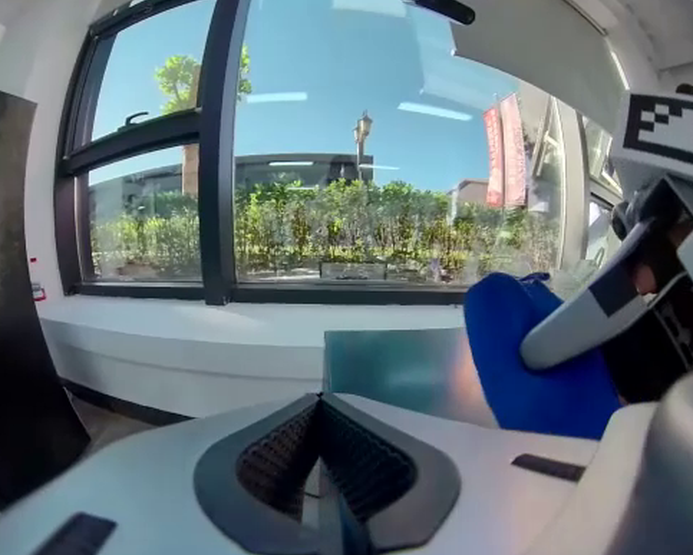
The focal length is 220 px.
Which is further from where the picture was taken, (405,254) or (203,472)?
(405,254)

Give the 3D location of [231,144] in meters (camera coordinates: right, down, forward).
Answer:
(-0.401, -0.493, 0.657)

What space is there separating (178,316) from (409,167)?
0.967 meters

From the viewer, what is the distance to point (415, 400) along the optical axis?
195mm

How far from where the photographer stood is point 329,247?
815 mm

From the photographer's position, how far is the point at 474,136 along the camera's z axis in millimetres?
782

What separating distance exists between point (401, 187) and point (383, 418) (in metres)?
0.846

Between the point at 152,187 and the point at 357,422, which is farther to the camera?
the point at 152,187

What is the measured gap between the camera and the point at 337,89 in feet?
2.258

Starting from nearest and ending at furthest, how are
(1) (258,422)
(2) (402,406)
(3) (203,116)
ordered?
(1) (258,422), (2) (402,406), (3) (203,116)

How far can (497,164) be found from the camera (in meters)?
0.819

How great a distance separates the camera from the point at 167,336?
0.433 metres

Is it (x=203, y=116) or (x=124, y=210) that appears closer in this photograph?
(x=203, y=116)

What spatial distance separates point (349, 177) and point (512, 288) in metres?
0.750

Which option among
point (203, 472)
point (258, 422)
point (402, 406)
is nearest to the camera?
point (203, 472)

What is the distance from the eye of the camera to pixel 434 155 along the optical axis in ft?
2.574

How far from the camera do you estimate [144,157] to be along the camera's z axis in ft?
2.032

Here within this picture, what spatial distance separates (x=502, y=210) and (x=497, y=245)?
162 mm

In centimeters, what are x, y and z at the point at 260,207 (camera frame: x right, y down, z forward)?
(-31.5, -26.7, 75.3)

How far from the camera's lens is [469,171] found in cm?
81.4

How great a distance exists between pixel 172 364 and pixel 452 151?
121.2 centimetres

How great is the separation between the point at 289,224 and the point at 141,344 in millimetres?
624

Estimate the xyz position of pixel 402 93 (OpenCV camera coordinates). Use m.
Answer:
(0.237, -0.719, 0.716)
